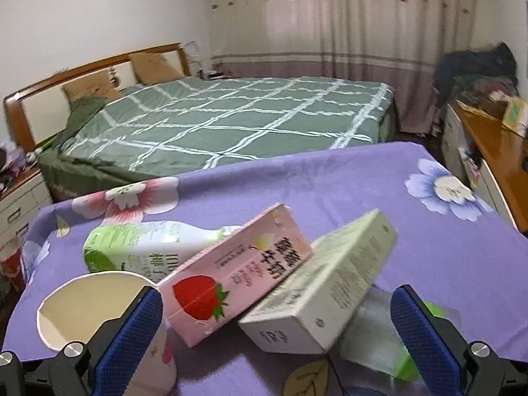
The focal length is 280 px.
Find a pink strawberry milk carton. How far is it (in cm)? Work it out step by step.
Position in the image: (218, 284)
Edge pixels: (214, 245), (254, 302)
Span in the image = sqrt((254 - 214)^2 + (302 - 245)^2) = 70 px
Real span ≈ 5.0 cm
Depth = focal length * real span / span in the image = 280 * 5.0 / 70 = 20.0 cm
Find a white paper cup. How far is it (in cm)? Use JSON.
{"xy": [72, 313], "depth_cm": 13.6}
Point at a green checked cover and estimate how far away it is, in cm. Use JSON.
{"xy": [184, 125], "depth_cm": 130.4}
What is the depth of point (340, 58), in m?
2.57
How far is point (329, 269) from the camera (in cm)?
16.0
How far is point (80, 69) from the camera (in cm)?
162.0
